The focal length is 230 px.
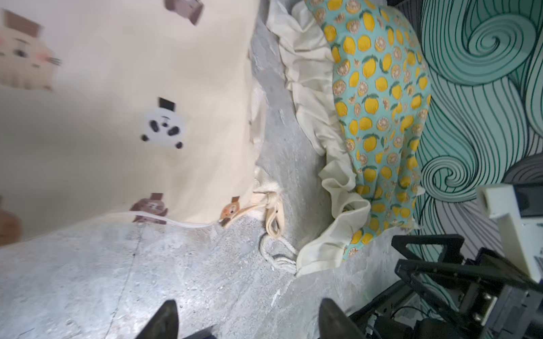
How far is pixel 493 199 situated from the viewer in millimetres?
252

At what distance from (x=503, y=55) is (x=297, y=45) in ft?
1.706

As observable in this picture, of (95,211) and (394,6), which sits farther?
(394,6)

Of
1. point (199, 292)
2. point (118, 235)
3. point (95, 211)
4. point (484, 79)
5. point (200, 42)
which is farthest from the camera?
point (484, 79)

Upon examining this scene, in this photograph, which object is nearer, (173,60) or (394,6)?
(173,60)

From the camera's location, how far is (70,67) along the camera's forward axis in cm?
12.0

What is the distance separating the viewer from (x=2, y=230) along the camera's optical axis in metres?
0.108

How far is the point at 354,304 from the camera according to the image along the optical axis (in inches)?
17.09

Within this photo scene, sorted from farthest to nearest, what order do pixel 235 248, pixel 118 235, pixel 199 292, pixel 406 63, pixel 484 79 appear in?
pixel 484 79 → pixel 406 63 → pixel 235 248 → pixel 199 292 → pixel 118 235

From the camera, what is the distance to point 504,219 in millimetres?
251

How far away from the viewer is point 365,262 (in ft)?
1.549

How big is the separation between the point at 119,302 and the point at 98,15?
0.675 ft

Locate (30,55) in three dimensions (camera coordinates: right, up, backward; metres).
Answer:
(-0.128, 0.057, -0.110)

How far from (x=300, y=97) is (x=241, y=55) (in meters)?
0.188

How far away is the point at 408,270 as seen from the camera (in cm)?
25.9

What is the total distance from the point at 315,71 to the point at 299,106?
0.051 m

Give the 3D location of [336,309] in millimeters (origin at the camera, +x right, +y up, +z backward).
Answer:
(23, -48, -85)

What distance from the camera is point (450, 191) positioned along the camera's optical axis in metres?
0.636

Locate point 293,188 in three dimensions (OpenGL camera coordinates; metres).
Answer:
(0.032, -0.027, -0.350)

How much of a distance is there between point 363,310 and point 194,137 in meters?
0.459

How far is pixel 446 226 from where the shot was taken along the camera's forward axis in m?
0.645

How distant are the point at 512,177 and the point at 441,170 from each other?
12.4cm

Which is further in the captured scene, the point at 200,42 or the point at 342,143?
the point at 342,143
